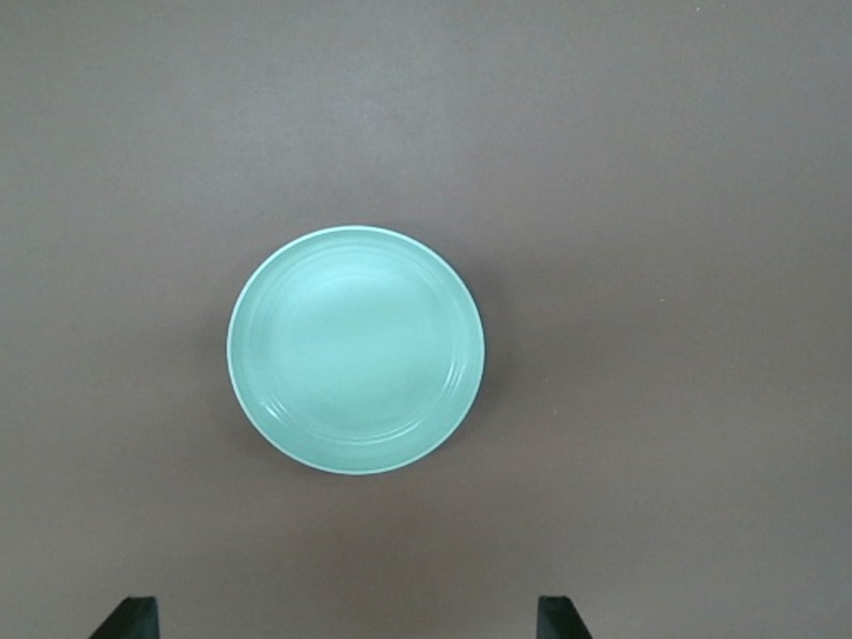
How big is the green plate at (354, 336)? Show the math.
True size ≈ 19.6 cm
Opposite edges: (267, 260), (444, 438)
Size in pixels = √((444 - 267)² + (438 - 260)²) = 251 px
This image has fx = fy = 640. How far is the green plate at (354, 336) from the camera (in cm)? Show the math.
Depth = focal length × true size / size in pixels = 640 × 19.6 / 251 = 50.0 cm
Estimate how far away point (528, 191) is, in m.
0.49
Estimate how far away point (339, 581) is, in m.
0.57
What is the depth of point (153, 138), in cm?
47.1
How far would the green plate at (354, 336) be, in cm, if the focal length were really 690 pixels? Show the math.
Depth = focal length × true size / size in pixels = 690 × 19.6 / 251 = 53.9 cm
